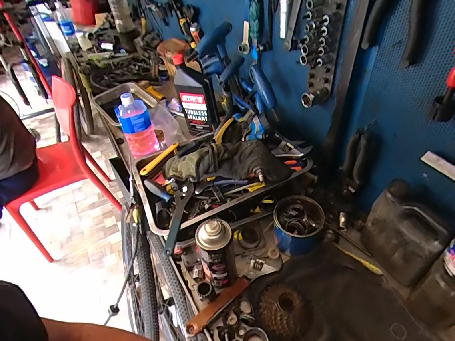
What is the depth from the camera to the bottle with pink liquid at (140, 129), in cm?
80.7
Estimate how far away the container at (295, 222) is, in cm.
63.1
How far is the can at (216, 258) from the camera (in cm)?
54.5
